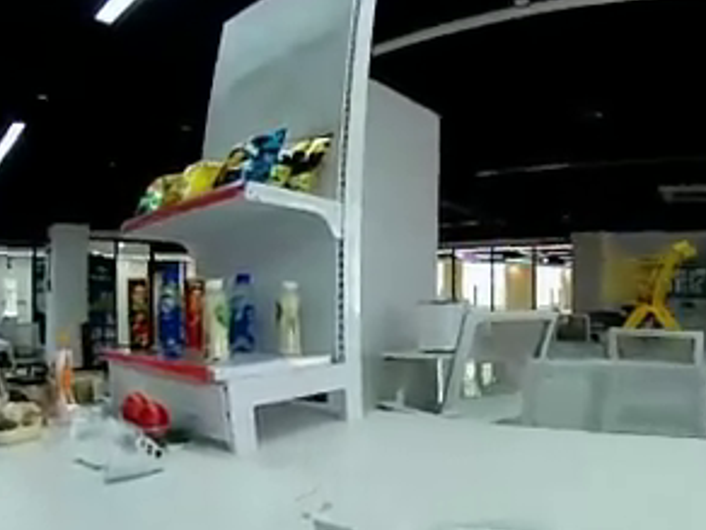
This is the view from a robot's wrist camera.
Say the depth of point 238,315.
Approximately 1403 millimeters
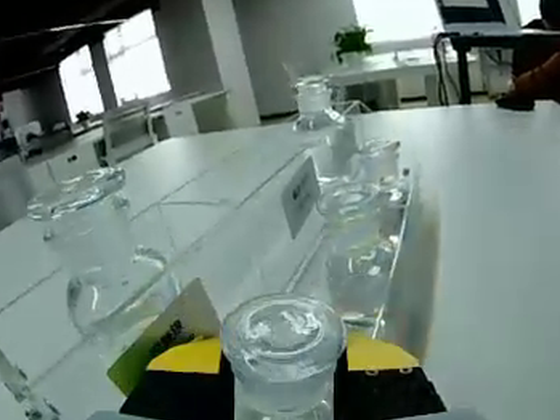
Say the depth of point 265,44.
Approximately 4930 millimeters
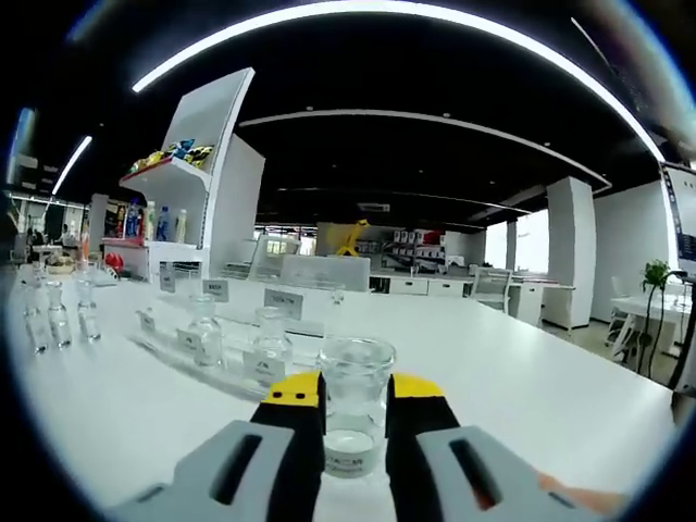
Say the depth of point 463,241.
Approximately 5153 millimeters
